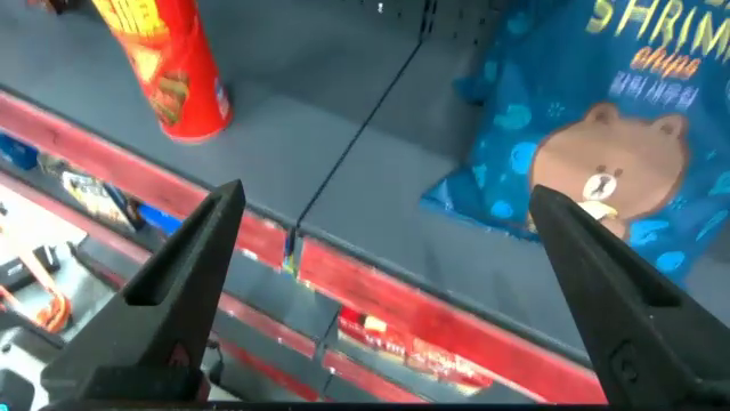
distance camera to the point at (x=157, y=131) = 35.0 centimeters.
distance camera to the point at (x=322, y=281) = 31.1 centimeters.
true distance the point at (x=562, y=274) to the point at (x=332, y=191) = 23.6 centimeters.
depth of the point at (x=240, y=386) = 99.7 centimeters.
